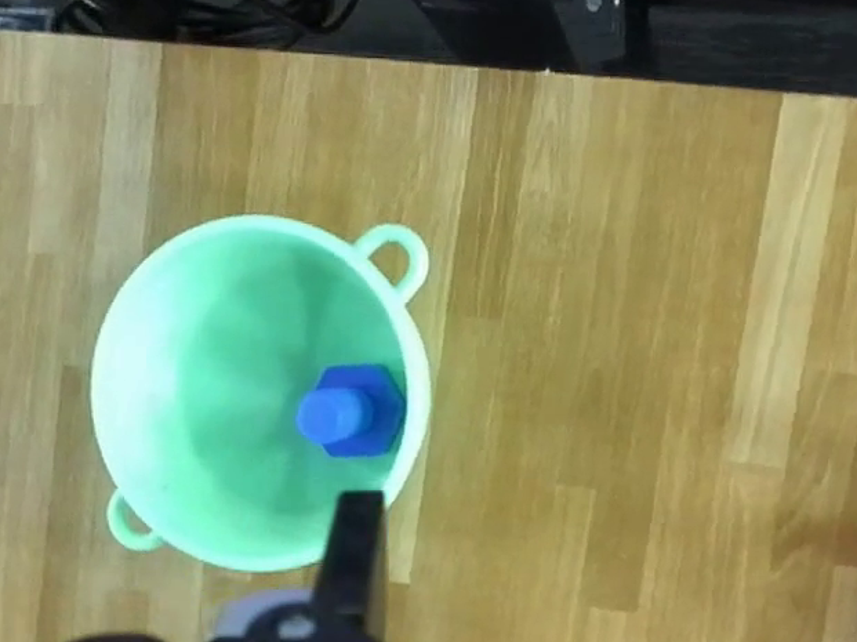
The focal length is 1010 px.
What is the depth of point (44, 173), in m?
0.525
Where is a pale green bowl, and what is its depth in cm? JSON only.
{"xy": [202, 362], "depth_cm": 49.6}
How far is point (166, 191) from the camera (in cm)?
51.1
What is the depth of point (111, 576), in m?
0.531
